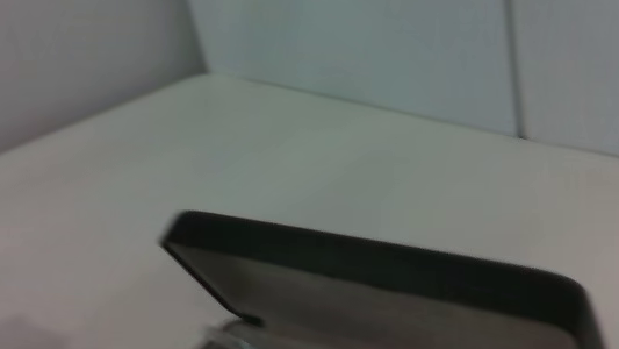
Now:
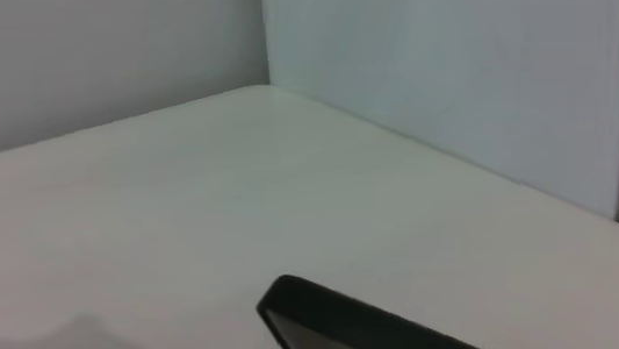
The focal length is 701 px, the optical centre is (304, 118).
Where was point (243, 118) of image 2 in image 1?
[182, 107]
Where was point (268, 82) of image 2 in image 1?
[205, 70]
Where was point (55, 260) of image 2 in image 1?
[5, 258]
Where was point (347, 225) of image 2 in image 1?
[279, 182]
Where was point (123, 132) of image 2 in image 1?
[67, 138]
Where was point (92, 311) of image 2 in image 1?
[42, 294]
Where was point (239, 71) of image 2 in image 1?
[175, 65]
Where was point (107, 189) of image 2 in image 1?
[53, 190]
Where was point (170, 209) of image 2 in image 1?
[113, 197]
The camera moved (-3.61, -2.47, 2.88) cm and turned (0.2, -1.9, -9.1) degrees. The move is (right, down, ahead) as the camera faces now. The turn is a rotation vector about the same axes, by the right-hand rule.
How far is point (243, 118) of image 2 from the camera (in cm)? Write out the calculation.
In image 1: (182, 107)
Lens distortion: small
Corrected for the turn = (182, 107) rotated by (-0.2, 1.9, 9.1) degrees = (209, 92)
Disparity in x = 209 − 243 = -34 px
Pixels from centre = 209 − 304 = -95 px
Depth = (focal length × move right − pixels from centre × move ahead) ÷ disparity = (701 × (-3.61) − (-95) × 2.88) ÷ (-34) = (-2530.61 − (-273.6)) ÷ (-34) = -2257.01 ÷ (-34) = 66.4 cm
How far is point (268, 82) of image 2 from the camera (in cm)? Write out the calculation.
In image 1: (205, 70)
Lens distortion: small
Corrected for the turn = (205, 70) rotated by (-0.2, 1.9, 9.1) degrees = (237, 59)
Disparity in x = 237 − 268 = -31 px
Pixels from centre = 237 − 304 = -67 px
Depth = (focal length × move right − pixels from centre × move ahead) ÷ disparity = (701 × (-3.61) − (-67) × 2.88) ÷ (-31) = (-2530.61 − (-192.96)) ÷ (-31) = -2337.65 ÷ (-31) = 75.4 cm
